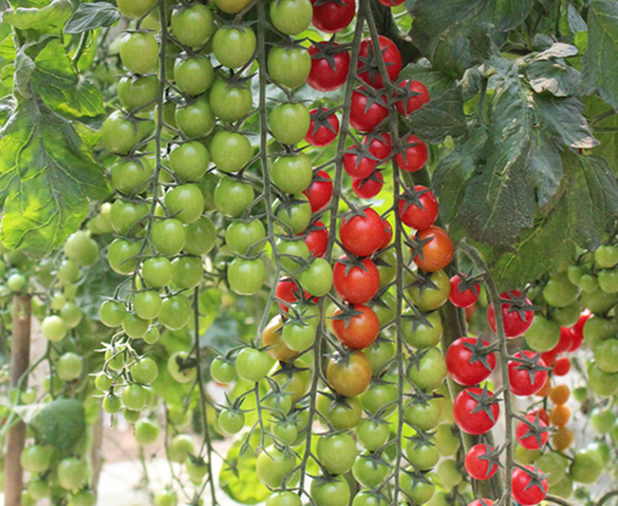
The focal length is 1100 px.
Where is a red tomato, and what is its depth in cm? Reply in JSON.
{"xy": [466, 363], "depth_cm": 58.2}
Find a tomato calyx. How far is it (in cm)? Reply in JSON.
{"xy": [529, 364], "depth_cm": 56.8}
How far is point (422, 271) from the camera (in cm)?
56.9
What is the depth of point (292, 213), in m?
0.527
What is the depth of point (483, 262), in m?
0.575
